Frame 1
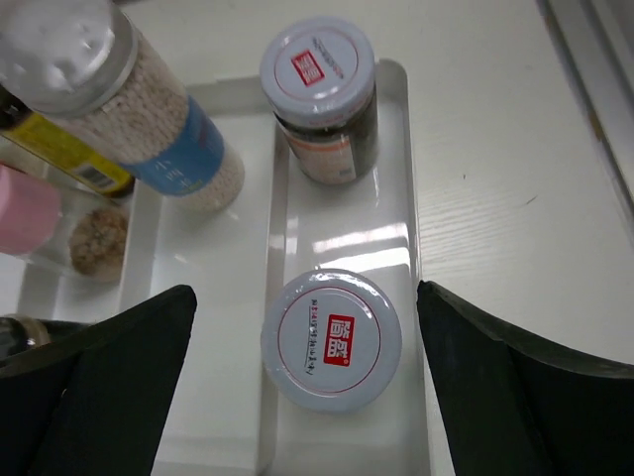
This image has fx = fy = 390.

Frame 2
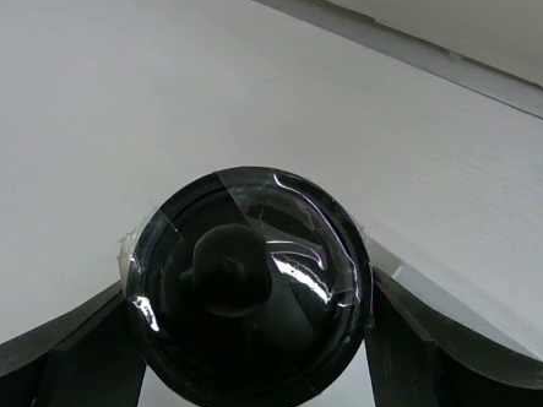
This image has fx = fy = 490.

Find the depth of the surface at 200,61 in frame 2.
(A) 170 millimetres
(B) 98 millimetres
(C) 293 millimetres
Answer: (C) 293 millimetres
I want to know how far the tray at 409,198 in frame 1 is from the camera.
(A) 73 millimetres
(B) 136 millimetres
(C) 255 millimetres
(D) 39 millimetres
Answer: (C) 255 millimetres
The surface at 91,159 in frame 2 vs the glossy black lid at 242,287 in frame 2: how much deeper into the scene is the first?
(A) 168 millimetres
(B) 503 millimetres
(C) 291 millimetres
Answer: (A) 168 millimetres
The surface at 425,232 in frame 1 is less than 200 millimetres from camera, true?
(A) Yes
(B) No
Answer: (B) No
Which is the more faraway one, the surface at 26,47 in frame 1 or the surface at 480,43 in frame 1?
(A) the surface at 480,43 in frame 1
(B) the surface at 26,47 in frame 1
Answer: (A) the surface at 480,43 in frame 1
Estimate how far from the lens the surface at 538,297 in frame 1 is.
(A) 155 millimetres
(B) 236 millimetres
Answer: (B) 236 millimetres
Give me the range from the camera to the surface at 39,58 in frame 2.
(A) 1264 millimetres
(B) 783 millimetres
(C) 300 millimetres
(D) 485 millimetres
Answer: (C) 300 millimetres
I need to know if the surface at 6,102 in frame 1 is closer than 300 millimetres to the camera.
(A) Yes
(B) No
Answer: (A) Yes
